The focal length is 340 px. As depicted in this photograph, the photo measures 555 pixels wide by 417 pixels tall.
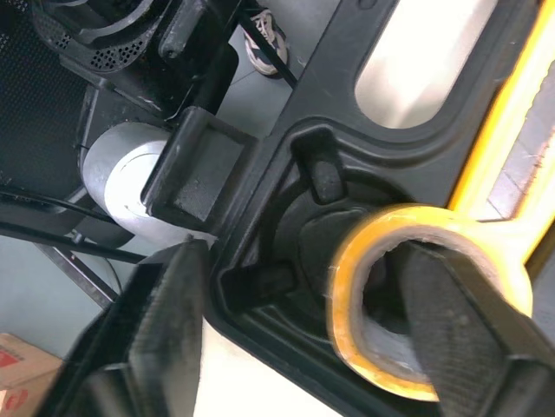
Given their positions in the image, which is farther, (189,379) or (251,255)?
(251,255)

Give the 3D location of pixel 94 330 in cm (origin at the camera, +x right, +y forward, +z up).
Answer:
(-3.3, 6.1, -2.2)

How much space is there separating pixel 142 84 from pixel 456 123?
23.0 centimetres

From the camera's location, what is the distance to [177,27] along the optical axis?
0.238 meters

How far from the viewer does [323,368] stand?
9.7 centimetres

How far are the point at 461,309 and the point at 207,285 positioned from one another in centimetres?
6.7

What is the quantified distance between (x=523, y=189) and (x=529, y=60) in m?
0.037

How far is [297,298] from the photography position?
0.357 feet

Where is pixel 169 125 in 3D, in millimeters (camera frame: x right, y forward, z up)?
(-91, 288, 71)

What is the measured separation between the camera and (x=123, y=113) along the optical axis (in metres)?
0.278

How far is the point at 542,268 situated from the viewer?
93 millimetres

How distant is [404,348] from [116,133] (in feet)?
0.857

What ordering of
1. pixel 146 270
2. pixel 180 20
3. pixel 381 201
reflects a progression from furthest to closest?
pixel 180 20 → pixel 381 201 → pixel 146 270

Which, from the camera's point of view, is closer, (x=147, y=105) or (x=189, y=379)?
(x=189, y=379)

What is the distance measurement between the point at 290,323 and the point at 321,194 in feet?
0.135

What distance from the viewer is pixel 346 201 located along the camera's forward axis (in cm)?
10.7

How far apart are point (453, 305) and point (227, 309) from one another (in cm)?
6.1

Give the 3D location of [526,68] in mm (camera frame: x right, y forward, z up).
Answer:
(71, 95, 40)

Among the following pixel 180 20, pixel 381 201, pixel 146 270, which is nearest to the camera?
pixel 146 270

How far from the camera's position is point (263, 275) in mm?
109

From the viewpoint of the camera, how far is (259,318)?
104 mm

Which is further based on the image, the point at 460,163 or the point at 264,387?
the point at 264,387

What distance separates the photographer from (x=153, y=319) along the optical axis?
0.062 metres
